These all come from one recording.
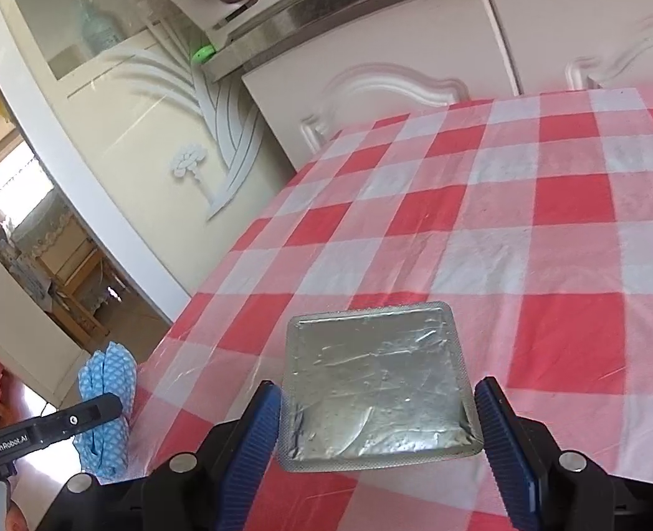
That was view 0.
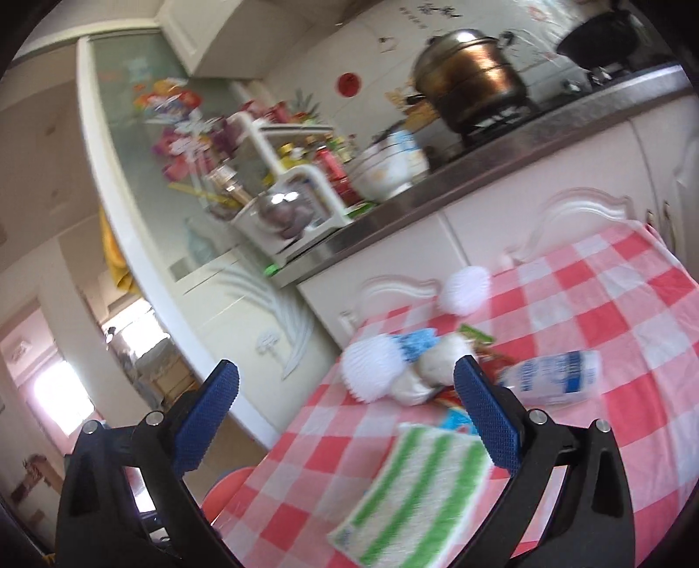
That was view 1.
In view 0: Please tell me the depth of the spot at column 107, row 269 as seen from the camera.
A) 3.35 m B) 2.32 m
B) 2.32 m
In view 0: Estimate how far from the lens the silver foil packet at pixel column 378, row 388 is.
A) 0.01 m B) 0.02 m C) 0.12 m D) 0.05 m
C) 0.12 m
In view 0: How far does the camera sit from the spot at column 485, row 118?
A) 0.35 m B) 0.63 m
A) 0.35 m
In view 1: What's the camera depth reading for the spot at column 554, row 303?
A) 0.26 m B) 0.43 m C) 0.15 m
A) 0.26 m
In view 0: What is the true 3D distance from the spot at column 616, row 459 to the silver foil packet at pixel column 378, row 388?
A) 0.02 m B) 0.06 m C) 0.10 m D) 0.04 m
C) 0.10 m
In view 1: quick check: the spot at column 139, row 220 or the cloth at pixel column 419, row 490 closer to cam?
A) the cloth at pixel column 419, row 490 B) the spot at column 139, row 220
A) the cloth at pixel column 419, row 490
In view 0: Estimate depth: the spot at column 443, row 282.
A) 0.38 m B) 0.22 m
B) 0.22 m
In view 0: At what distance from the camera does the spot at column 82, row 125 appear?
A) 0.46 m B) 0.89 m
A) 0.46 m
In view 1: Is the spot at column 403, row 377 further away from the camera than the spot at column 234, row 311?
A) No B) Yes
A) No
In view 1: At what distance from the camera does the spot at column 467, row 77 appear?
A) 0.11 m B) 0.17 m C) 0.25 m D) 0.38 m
D) 0.38 m
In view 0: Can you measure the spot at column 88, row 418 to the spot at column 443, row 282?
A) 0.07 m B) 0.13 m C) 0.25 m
C) 0.25 m
